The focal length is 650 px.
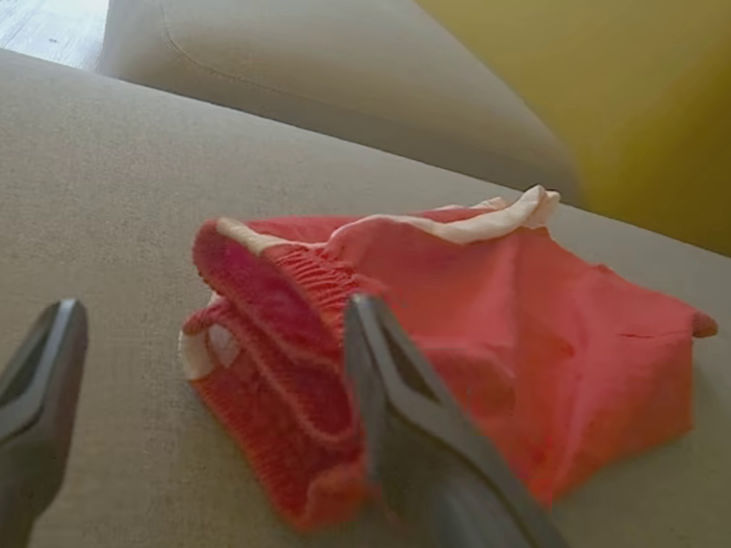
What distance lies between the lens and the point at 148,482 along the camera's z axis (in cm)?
20.0

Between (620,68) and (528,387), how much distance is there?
0.779 metres

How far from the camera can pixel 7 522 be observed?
0.216 ft

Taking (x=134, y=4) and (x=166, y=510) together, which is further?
(x=134, y=4)

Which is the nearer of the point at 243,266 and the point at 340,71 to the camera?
the point at 243,266

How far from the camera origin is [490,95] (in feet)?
3.022

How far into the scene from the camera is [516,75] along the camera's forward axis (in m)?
1.171

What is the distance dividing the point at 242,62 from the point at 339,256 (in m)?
0.509

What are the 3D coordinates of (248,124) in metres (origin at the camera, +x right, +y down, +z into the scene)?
(-0.081, -0.105, 0.452)

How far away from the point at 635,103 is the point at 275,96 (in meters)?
0.483

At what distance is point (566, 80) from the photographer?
1049 mm

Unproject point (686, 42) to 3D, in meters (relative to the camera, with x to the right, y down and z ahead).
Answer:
(0.375, -0.278, 0.866)

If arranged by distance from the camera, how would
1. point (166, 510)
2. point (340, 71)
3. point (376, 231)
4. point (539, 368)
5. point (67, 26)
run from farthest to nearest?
point (67, 26), point (340, 71), point (539, 368), point (376, 231), point (166, 510)

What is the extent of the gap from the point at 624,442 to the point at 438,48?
2.734ft

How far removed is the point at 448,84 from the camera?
2.849ft

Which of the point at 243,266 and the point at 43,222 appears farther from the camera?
the point at 43,222

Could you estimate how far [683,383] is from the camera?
33.3cm

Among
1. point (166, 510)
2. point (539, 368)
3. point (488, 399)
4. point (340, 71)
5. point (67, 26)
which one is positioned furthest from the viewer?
point (67, 26)

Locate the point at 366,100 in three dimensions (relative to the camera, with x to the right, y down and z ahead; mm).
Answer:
(-1, -193, 741)

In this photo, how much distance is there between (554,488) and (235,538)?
0.381 feet

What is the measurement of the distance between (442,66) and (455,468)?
0.918 metres

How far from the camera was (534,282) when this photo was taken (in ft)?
1.238

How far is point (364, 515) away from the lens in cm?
23.2
